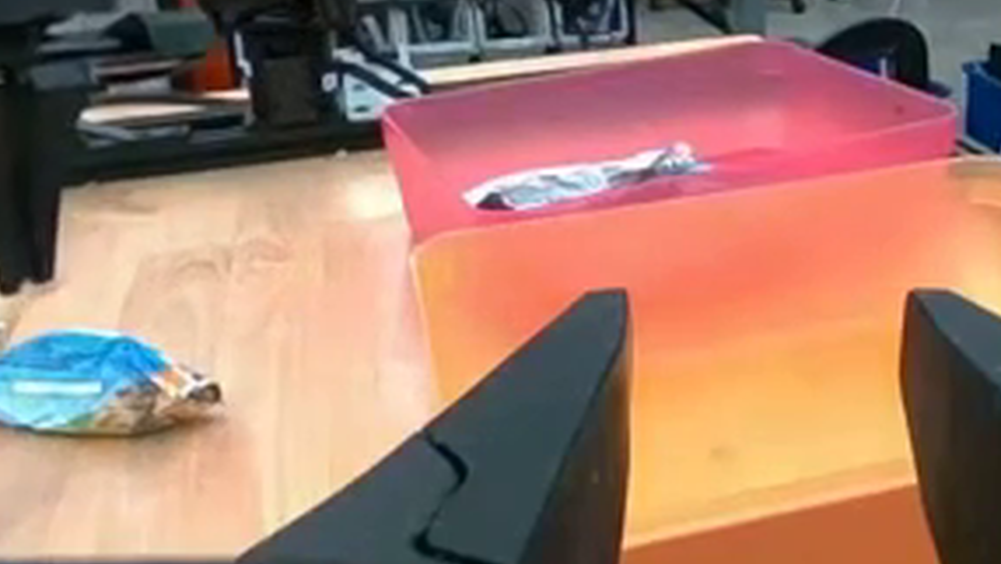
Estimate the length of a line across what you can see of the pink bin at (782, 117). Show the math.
Real size ≈ 26.7 cm
Edge pixels: (397, 171), (908, 90)
Size in the image = sqrt((908 - 397)^2 + (171 - 90)^2) = 517 px
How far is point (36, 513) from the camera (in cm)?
39.2
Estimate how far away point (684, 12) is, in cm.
331.4
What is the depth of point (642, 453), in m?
0.412
